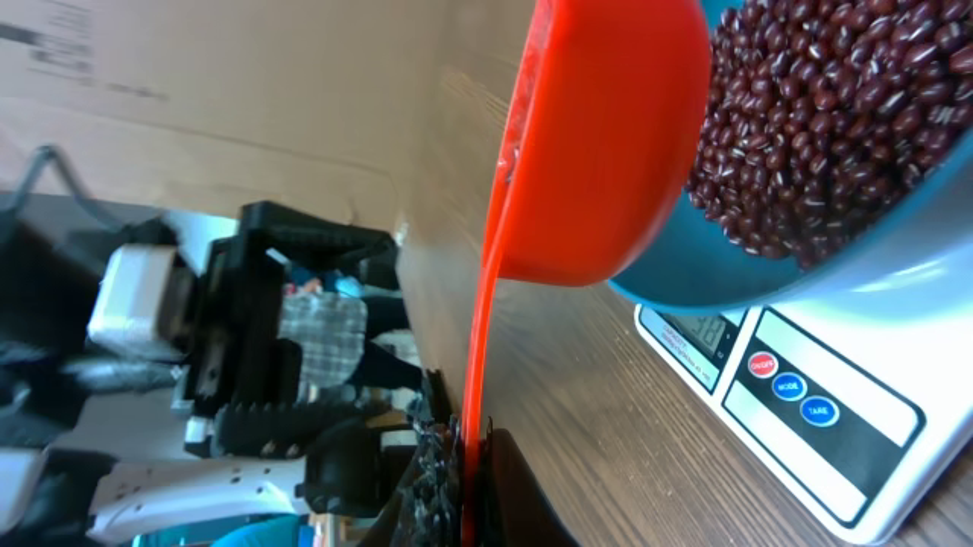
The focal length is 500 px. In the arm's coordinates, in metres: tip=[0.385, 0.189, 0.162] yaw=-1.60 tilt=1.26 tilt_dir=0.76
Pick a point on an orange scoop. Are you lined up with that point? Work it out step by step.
Orange scoop: pixel (613, 164)
Going straight down, the gripper lands at: (919, 446)
Gap right in the image: about 0.026 m, after correcting for the viewing angle (in raw pixels, the point is left of the landing spot)
Gap up in the image: about 0.052 m
Image right, in the arm's axes = (cos(yaw), sin(yaw)) = (cos(-1.60), sin(-1.60)) = (-0.029, -1.000)
Image up, in the arm's axes = (-sin(yaw), cos(yaw)) = (1.000, -0.029)
Move = gap right * image right + gap up * image up = 0.026 * (-0.029, -1.000) + 0.052 * (1.000, -0.029) = (0.051, -0.028) m
New position = tip + move = (0.385, 0.189) + (0.051, -0.028) = (0.436, 0.161) m
Length of the move = sqrt(0.051^2 + (-0.028)^2) = 0.058 m
Lined up (within 0.02 m)? 0.058 >= 0.02, so no
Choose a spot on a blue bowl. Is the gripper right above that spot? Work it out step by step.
Blue bowl: pixel (694, 275)
Going straight down, the gripper lands at: (919, 446)
Gap right in the image: about -0.033 m
Gap up in the image: about 0.058 m
Image right, in the arm's axes = (cos(yaw), sin(yaw)) = (cos(-1.60), sin(-1.60)) = (-0.029, -1.000)
Image up, in the arm's axes = (-sin(yaw), cos(yaw)) = (1.000, -0.029)
Move = gap right * image right + gap up * image up = -0.033 * (-0.029, -1.000) + 0.058 * (1.000, -0.029) = (0.059, 0.031) m
New position = tip + move = (0.385, 0.189) + (0.059, 0.031) = (0.444, 0.220) m
Length of the move = sqrt(0.059^2 + 0.031^2) = 0.067 m
Lined up (within 0.02 m)? 0.067 >= 0.02, so no
